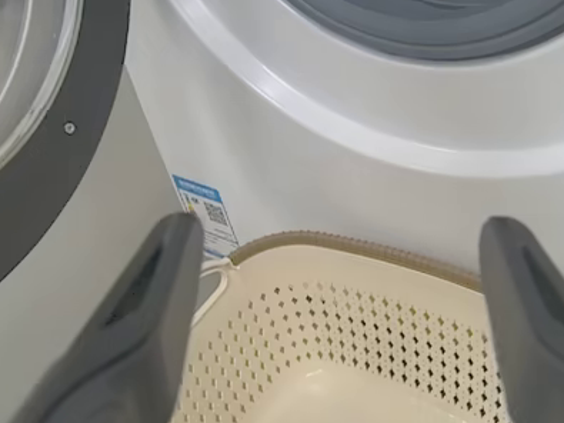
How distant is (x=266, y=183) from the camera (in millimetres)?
609

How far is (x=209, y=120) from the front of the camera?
1.971 feet

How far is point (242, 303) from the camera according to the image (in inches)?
23.37

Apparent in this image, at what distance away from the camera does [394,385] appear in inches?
23.26

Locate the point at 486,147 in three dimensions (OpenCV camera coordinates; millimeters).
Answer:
(135, -42, 453)

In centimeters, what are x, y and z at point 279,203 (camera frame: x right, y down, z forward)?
(-0.2, -0.8, 61.7)

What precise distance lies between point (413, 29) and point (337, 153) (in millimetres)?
123

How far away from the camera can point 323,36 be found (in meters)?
0.485

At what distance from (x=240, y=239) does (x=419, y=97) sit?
0.926 ft

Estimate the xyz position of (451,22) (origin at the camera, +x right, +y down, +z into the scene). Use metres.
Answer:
(0.104, -0.116, 0.413)

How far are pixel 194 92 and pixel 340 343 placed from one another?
0.809ft

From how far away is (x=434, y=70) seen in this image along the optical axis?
44.5cm

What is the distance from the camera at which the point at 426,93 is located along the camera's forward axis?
1.506ft

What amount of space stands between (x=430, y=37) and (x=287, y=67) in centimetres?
12.9

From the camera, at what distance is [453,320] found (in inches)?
20.40

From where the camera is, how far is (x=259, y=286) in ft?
1.957
